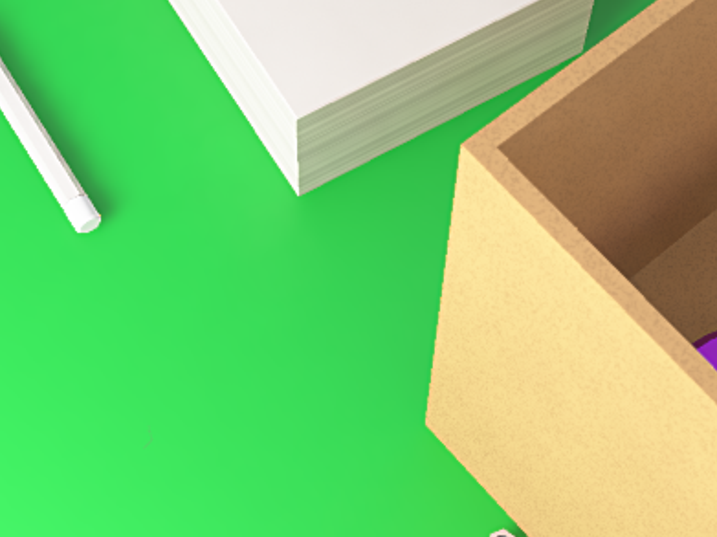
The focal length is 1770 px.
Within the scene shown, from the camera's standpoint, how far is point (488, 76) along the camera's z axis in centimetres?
74.3

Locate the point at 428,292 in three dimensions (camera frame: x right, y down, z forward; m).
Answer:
(0.028, 0.010, 0.723)

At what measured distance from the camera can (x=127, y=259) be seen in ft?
2.386

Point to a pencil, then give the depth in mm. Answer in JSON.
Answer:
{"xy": [26, 123], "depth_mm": 742}

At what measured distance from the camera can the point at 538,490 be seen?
0.633 meters

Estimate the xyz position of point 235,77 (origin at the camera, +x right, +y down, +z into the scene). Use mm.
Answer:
(-50, -78, 739)

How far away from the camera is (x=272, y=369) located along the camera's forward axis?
0.707 meters

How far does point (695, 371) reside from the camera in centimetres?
47.0

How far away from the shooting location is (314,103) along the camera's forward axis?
687mm

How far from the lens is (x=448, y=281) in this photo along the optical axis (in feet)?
1.892

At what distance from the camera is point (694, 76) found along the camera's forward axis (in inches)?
22.75
